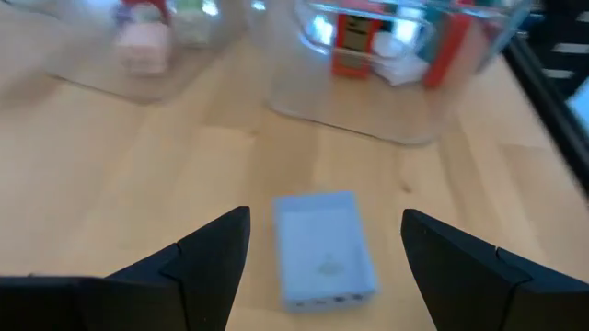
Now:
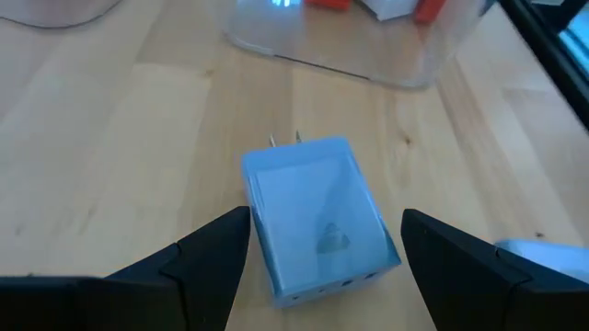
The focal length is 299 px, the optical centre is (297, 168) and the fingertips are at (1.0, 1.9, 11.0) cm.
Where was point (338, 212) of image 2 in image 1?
[337, 247]
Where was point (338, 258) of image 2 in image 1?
[333, 280]
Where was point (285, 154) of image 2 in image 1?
[306, 200]
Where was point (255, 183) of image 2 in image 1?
[280, 220]
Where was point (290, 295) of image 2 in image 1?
[293, 301]
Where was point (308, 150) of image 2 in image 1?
[324, 198]
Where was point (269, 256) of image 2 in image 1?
[283, 274]
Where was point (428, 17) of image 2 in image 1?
[434, 81]
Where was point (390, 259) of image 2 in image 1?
[372, 284]
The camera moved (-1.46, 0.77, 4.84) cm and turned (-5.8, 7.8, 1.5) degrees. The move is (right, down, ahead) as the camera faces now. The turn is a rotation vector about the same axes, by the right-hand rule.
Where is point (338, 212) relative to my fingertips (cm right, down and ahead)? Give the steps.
Match in image 1: (337, 247)
Lens distortion: small
With the camera's turn undone = (337, 247) rotated by (5.8, -7.8, -1.5) degrees = (297, 214)
Parallax in x = 297 - 338 = -41 px
Pixels from centre = 297 - 297 = 0 px
Depth = (focal length * move right - pixels from centre * move ahead) / parallax = (299 * (-1.46) - 0 * 4.84) / (-41) = (-436.54 - 0) / (-41) = -436.54 / (-41) = 10.6 cm
Right of the camera = (x - centre x) * depth / focal length = (338 - 297) * 10.6 / 299 = 1.5 cm
Down from the camera = (y - centre y) * depth / focal length = (212 - 168) * 10.6 / 299 = 1.6 cm
Offset = (right, down, depth) - fingertips = (1.5, 1.6, 10.6) - (1.0, 1.9, 11.0) = (0.5, -0.3, -0.4) cm
Would the fingertips close on that exact spot? yes
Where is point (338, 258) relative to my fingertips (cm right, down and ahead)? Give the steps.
Match in image 1: (333, 280)
Lens distortion: small
With the camera's turn undone = (333, 280) rotated by (5.8, -7.8, -1.5) degrees = (294, 246)
Parallax in x = 294 - 338 = -44 px
Pixels from centre = 294 - 297 = -3 px
Depth = (focal length * move right - pixels from centre * move ahead) / parallax = (299 * (-1.46) - (-3) * 4.84) / (-44) = (-436.54 - (-14.52)) / (-44) = -422.02 / (-44) = 9.6 cm
Right of the camera = (x - centre x) * depth / focal length = (338 - 297) * 9.6 / 299 = 1.3 cm
Down from the camera = (y - centre y) * depth / focal length = (258 - 168) * 9.6 / 299 = 2.9 cm
Offset = (right, down, depth) - fingertips = (1.3, 2.9, 9.6) - (1.0, 1.9, 11.0) = (0.3, 1.0, -1.4) cm
Would the fingertips close on that exact spot? yes
